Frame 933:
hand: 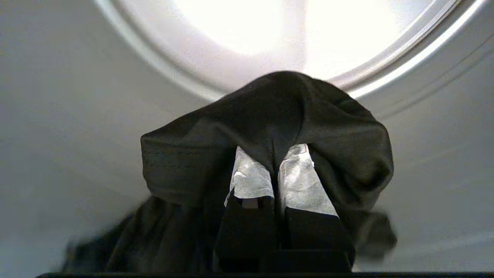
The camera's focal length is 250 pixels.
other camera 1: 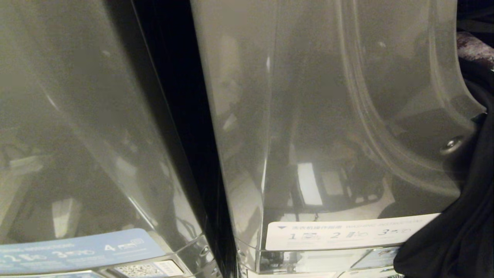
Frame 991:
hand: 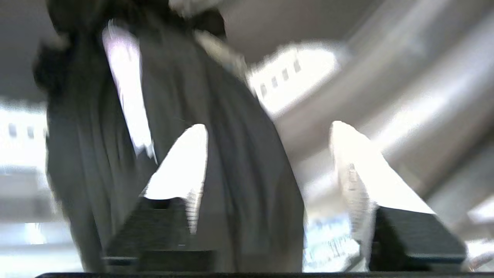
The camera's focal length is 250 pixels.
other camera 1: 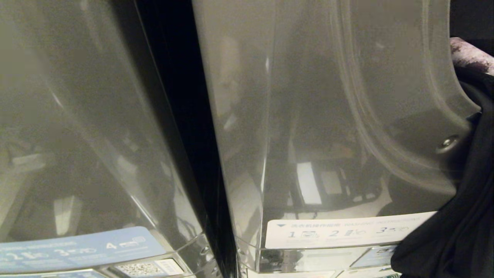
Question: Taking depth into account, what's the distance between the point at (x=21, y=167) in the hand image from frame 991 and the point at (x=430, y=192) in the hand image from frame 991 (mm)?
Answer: about 360 mm

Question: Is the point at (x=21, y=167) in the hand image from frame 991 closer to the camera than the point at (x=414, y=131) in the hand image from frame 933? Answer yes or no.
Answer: yes

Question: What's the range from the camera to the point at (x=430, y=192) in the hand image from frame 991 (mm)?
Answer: about 262 mm

